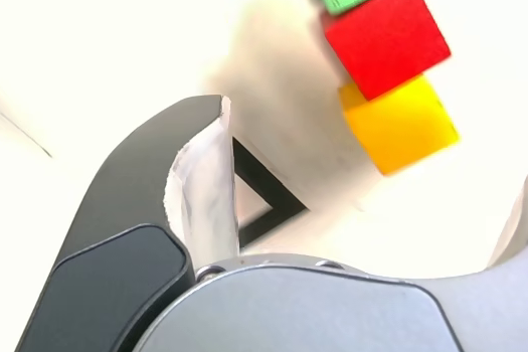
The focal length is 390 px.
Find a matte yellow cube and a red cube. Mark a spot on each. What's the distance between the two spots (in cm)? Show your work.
Matte yellow cube: at (401, 126), depth ≈ 18.4 cm
Red cube: at (385, 40), depth ≈ 16.6 cm
Difference across the image ≈ 3.9 cm
Depth difference = 18.4 - 16.6 = 1.8 cm
Total distance = √(difference across the image² + depth difference²) = √(3.9² + 1.8²) = 4.3 cm
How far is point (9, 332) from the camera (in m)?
0.394
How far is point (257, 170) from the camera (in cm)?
25.6
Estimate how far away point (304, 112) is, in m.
0.232
